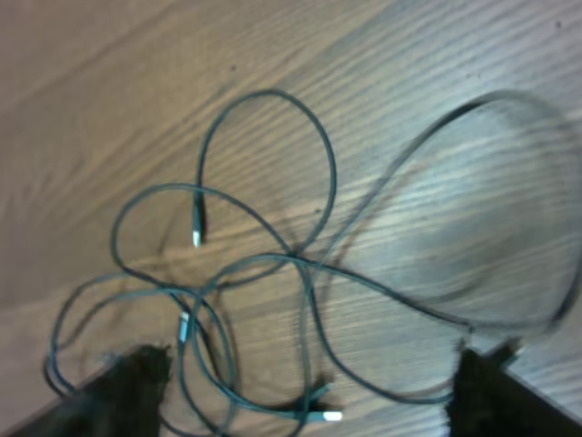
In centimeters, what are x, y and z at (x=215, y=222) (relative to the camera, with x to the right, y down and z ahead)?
(-6.7, 0.4, 37.4)

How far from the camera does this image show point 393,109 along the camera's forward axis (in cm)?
30.7

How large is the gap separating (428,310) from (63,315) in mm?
382

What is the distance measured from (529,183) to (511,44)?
9.7 centimetres

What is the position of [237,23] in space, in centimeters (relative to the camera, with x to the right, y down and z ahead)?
(-4.5, -16.8, 35.3)

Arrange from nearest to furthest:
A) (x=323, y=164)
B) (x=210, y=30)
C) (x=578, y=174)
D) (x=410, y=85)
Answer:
(x=578, y=174), (x=410, y=85), (x=323, y=164), (x=210, y=30)

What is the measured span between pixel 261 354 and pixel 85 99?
30.8 cm

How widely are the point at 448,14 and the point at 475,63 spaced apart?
0.041 meters

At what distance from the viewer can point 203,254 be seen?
381mm

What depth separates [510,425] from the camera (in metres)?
0.067

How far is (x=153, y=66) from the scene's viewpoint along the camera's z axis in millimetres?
390

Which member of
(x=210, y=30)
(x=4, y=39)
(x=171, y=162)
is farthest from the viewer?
(x=4, y=39)

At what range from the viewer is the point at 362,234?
322 mm

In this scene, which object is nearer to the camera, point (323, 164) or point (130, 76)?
point (323, 164)

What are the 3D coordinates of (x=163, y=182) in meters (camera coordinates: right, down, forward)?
(-0.119, -0.034, 0.393)

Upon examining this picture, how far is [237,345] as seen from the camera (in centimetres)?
37.2

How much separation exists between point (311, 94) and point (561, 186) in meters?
0.196

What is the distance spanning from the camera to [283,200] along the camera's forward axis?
347mm

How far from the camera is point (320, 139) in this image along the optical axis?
331 millimetres

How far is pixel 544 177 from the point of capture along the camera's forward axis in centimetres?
27.0

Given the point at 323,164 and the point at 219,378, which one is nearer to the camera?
the point at 323,164

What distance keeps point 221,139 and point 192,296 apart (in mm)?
146

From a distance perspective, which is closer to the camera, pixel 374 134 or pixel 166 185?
pixel 374 134
